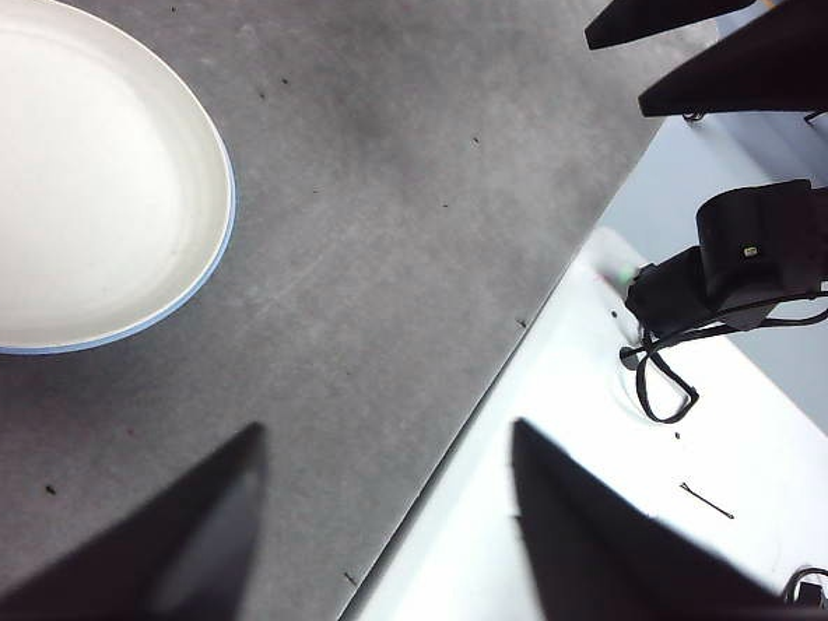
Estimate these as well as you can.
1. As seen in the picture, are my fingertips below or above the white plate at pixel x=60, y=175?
Below.
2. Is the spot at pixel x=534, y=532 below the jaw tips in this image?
Yes.
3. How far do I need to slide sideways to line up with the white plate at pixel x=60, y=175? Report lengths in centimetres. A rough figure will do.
Left by 16 cm.
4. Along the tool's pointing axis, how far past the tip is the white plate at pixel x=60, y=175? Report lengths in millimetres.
Approx. 203 mm.
